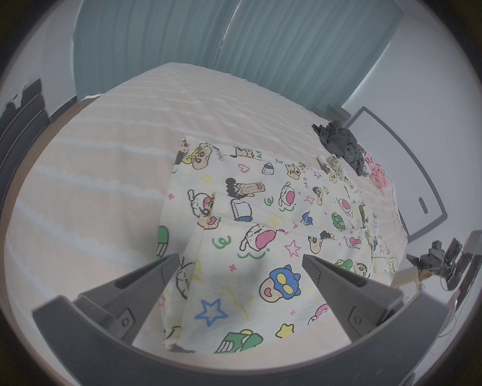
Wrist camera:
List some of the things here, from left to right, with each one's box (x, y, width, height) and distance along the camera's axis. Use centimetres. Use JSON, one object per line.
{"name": "white cartoon print cloth", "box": [158, 137, 239, 216], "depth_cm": 16.0}
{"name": "dark gray clothing", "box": [312, 121, 54, 55], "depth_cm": 55.8}
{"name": "white cartoon print cloth", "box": [317, 154, 28, 23], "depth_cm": 39.8}

